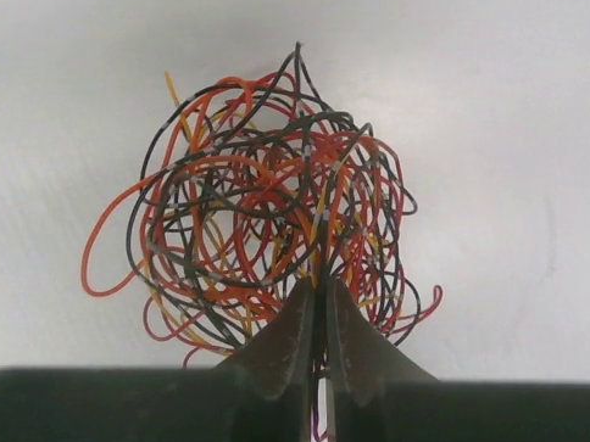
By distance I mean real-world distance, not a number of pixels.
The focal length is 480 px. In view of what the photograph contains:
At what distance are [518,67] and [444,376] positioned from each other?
0.188 m

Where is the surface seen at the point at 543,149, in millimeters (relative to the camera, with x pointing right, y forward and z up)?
(143, 270, 42)

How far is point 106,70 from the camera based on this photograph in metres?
0.255

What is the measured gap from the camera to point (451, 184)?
0.272m

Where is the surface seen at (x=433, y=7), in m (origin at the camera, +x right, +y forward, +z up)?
(0.074, 0.254, 0.113)

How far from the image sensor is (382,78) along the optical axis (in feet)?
0.853

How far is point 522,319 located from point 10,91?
31.6 centimetres

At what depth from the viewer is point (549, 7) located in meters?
0.256

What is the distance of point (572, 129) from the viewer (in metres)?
0.268

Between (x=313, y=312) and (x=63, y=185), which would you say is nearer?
(x=313, y=312)

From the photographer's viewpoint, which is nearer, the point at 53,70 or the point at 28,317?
the point at 53,70

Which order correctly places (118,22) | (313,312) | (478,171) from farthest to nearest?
1. (478,171)
2. (118,22)
3. (313,312)

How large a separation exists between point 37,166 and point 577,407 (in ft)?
0.919

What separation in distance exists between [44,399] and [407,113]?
0.252 m

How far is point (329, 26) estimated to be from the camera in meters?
0.254

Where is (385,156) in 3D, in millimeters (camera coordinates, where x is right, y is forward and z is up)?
(51, 265, 36)

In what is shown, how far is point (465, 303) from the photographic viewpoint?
0.946ft

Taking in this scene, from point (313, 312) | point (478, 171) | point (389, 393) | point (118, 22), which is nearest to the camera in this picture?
point (389, 393)

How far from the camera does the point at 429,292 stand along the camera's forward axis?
0.937 ft

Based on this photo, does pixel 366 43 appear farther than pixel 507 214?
No

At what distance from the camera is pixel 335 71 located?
25.8 centimetres

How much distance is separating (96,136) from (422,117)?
174mm
